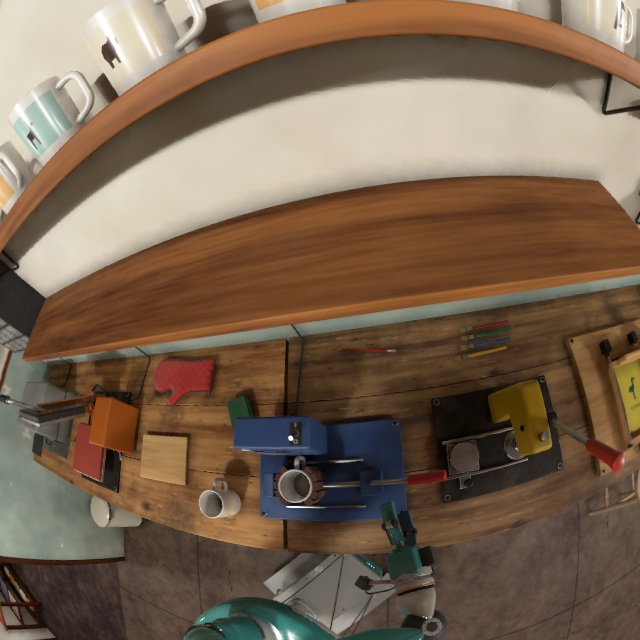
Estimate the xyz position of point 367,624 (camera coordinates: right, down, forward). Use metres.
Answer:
(0.264, 1.692, 0.857)

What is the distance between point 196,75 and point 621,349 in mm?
1138

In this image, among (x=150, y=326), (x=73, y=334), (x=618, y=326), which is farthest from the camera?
(x=618, y=326)

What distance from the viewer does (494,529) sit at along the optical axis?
456 millimetres

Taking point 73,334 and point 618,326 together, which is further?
point 618,326

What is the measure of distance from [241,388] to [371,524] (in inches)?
21.69

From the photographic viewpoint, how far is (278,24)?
8.5 centimetres

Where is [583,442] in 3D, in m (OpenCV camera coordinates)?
(0.431, 0.201, 0.277)

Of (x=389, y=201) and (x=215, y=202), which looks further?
(x=215, y=202)

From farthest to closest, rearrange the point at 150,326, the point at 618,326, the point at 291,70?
1. the point at 618,326
2. the point at 150,326
3. the point at 291,70

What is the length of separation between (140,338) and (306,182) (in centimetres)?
37.2

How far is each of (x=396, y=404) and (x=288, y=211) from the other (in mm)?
546

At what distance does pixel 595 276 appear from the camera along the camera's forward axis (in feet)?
0.836

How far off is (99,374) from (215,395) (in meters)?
0.754

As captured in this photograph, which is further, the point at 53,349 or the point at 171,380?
the point at 171,380

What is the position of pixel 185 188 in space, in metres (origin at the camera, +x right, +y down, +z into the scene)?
(-0.237, -0.231, 0.413)

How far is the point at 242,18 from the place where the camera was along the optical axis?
0.187 meters

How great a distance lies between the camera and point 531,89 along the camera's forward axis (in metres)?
0.231

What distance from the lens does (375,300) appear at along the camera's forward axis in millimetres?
312

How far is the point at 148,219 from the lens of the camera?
459 mm

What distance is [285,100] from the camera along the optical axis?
30.0 centimetres

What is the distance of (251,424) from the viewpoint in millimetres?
569

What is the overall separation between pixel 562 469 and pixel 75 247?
1.384 m
